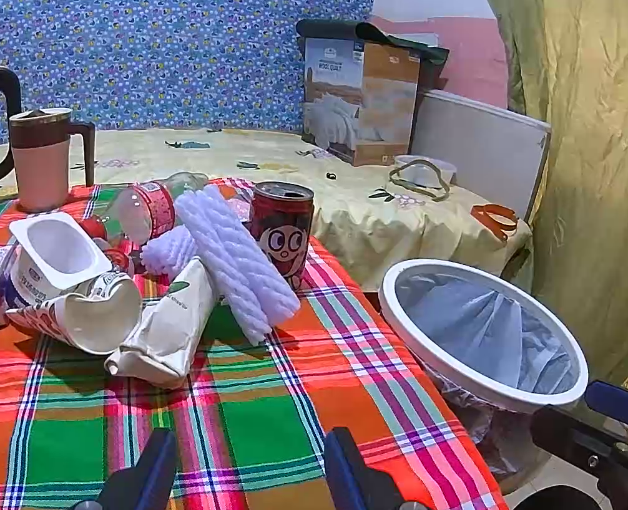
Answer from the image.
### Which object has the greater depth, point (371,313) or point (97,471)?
point (371,313)

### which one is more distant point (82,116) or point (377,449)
point (82,116)

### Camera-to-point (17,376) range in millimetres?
172

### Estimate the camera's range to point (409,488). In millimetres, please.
166

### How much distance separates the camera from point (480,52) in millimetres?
1258

